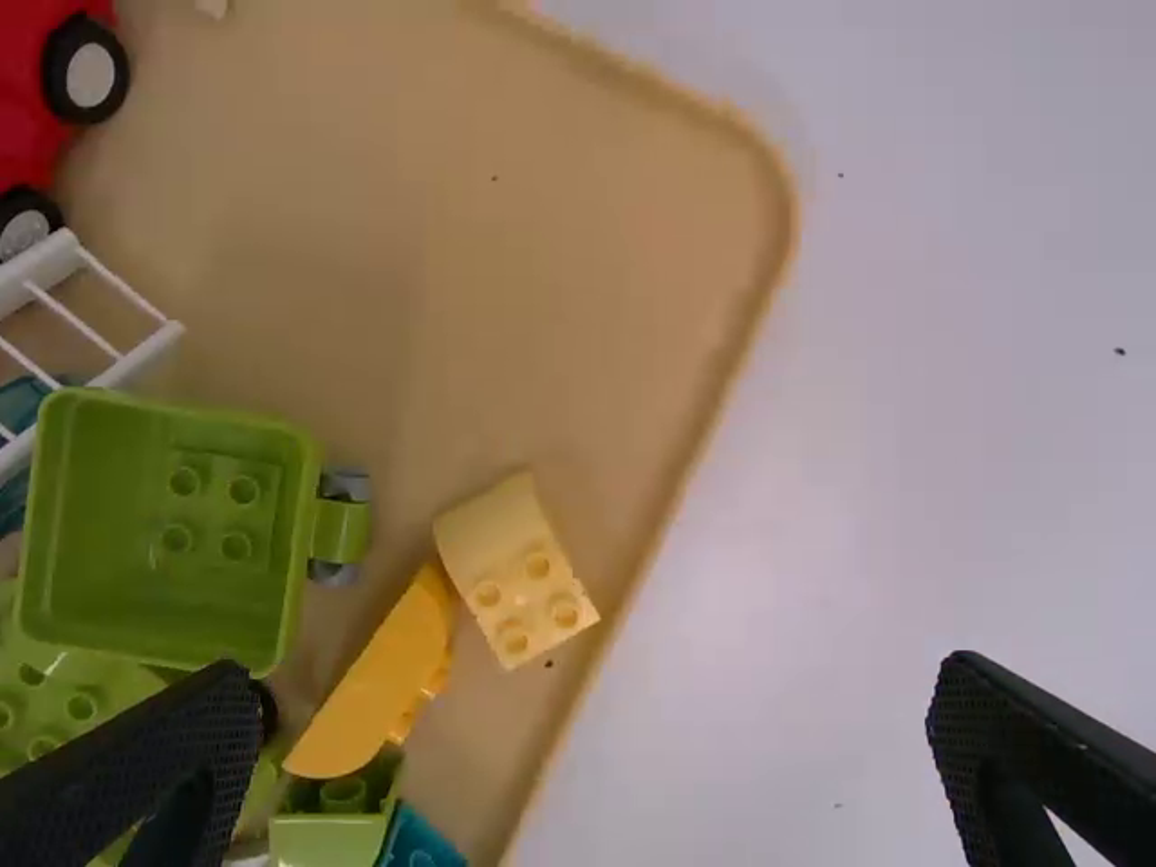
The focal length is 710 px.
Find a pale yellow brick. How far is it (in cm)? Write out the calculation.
Pixel: (515, 569)
Edge pixels: (475, 500), (550, 648)
Span in pixels = sqrt((550 - 475)^2 + (648 - 500)^2) = 166 px
Real span: about 4.9 cm
Depth = focal length * real span / span in pixels = 710 * 4.9 / 166 = 21.0 cm
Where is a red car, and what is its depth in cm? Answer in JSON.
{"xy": [37, 93], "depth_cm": 18.3}
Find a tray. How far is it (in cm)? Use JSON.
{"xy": [436, 237], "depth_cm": 21.3}
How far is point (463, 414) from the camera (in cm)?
21.9
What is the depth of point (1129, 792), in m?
0.061
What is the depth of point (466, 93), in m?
0.209
